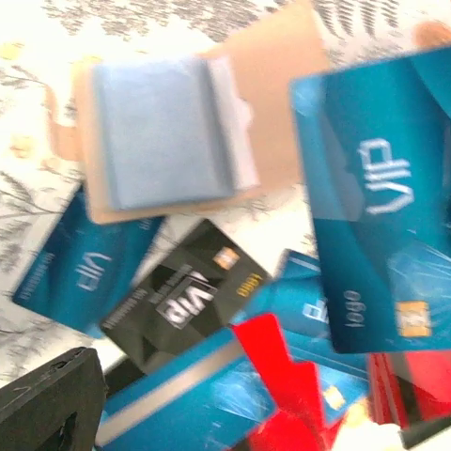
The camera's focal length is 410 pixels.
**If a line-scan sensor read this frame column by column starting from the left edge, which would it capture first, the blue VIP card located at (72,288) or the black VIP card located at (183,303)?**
the blue VIP card

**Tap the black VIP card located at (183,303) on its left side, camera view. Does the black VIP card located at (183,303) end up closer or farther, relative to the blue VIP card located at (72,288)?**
farther

